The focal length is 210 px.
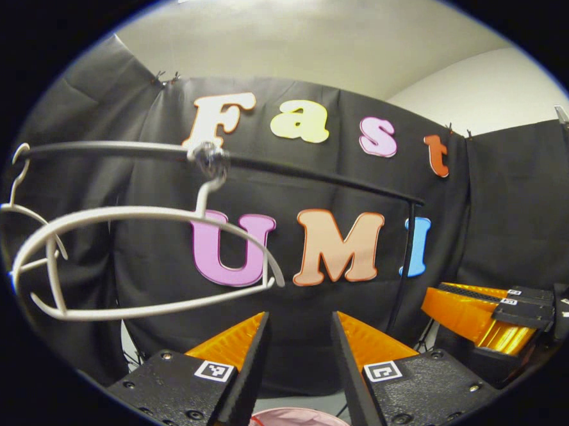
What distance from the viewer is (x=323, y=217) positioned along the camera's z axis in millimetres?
649

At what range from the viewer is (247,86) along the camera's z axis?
2.485 feet

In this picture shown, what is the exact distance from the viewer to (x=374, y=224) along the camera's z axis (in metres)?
0.666

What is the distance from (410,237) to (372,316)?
49.3cm

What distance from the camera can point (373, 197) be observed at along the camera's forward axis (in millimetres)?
696

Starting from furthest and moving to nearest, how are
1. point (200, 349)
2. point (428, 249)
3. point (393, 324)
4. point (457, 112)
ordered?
point (457, 112)
point (428, 249)
point (393, 324)
point (200, 349)

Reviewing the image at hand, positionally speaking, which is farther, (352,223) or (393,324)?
(352,223)

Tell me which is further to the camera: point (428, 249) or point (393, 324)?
point (428, 249)

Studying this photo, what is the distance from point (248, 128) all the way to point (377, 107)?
602 millimetres

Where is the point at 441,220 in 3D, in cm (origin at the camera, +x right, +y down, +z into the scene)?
(71.8, 3.0, 74.0)

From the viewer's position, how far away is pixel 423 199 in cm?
73.5

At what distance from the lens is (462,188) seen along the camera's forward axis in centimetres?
76.6

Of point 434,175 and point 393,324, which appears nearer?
point 393,324

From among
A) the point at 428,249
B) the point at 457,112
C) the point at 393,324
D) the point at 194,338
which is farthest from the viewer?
the point at 457,112

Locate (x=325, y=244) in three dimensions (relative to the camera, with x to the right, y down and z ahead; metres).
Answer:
(0.133, 0.114, 0.643)

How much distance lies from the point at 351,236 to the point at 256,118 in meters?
0.620

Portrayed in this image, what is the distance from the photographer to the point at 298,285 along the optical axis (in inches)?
25.14

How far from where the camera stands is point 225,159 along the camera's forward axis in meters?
0.204

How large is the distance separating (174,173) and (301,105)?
58.4 centimetres

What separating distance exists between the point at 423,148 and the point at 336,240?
0.687 meters

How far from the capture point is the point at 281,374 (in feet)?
1.951

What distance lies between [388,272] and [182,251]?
2.468 ft

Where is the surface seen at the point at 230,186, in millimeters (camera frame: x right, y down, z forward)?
(-178, -101, 660)
